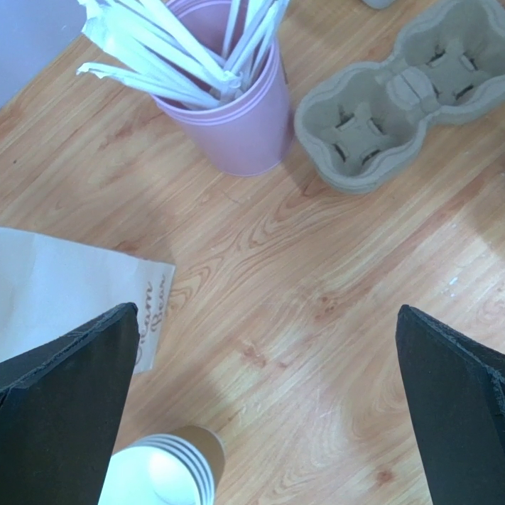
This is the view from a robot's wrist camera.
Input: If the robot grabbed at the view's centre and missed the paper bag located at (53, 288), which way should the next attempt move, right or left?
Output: left
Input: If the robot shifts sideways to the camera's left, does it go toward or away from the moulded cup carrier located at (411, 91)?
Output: away from
